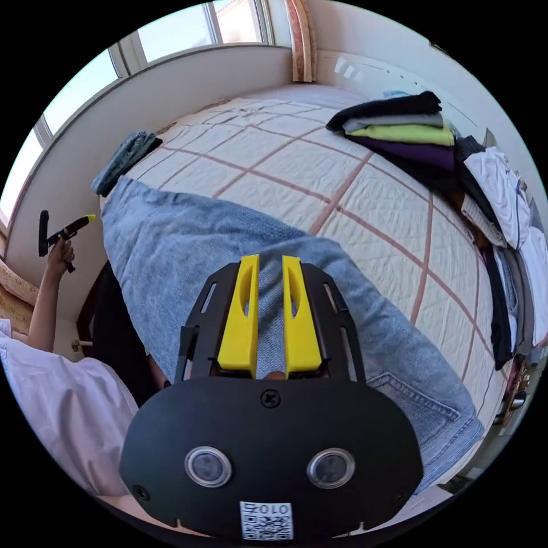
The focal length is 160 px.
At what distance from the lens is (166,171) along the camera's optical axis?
317 millimetres

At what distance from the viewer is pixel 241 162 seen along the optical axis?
287 mm

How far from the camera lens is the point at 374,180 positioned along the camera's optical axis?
0.825 ft

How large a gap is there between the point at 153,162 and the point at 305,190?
55.1cm

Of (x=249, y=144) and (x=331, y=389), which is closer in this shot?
(x=331, y=389)

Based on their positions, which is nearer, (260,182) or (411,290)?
(411,290)

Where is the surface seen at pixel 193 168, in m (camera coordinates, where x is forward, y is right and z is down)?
(0.301, -0.196, -0.270)

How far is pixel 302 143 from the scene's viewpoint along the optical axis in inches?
12.06

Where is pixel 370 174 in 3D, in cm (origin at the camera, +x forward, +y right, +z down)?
(25.8, 20.2, -22.1)

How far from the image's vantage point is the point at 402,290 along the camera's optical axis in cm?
17.7

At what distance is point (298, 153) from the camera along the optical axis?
28.8cm

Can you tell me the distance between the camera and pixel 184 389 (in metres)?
0.044

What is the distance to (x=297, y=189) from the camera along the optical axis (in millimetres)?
245

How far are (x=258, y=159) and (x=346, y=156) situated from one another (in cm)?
20.2

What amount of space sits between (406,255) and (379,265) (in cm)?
6.1

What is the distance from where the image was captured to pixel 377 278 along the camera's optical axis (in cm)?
18.5

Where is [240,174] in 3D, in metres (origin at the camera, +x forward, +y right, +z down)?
(0.270, -0.069, -0.206)

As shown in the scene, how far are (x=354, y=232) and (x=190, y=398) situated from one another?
24.9 centimetres

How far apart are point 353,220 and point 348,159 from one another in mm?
195

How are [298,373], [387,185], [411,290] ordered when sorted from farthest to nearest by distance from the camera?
[387,185]
[411,290]
[298,373]

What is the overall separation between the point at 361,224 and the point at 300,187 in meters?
0.119

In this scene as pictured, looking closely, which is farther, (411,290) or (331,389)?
(411,290)

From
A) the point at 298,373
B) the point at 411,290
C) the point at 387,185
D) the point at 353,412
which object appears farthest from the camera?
the point at 387,185
